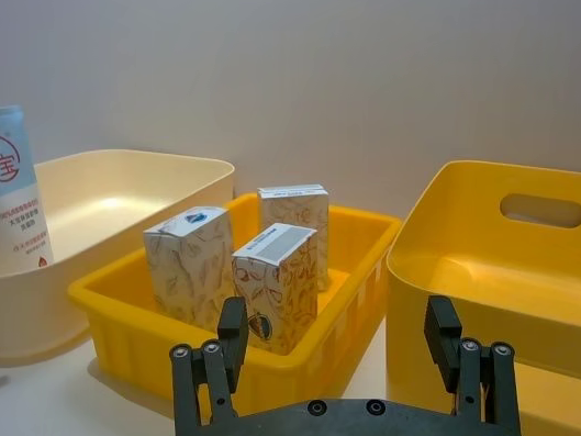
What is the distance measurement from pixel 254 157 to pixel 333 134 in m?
0.115

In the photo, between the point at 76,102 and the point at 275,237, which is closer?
the point at 275,237

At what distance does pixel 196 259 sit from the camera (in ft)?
1.027

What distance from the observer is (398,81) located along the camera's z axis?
456mm

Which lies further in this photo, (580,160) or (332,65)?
(332,65)

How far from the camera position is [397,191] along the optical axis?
1.633 feet

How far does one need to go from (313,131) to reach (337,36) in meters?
0.108

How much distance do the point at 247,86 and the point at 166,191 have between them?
19.9cm

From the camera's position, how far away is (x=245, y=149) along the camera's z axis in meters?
0.568

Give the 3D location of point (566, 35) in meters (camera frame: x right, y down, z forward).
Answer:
(0.251, -0.166, 0.379)

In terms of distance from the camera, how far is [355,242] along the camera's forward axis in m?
0.438

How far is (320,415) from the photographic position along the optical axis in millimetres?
114

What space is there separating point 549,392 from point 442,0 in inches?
14.16

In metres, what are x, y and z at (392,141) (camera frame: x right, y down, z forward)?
(0.115, -0.086, 0.480)

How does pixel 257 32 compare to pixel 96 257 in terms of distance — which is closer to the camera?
pixel 96 257

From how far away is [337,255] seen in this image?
0.454m

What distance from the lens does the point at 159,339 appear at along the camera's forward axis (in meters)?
0.254
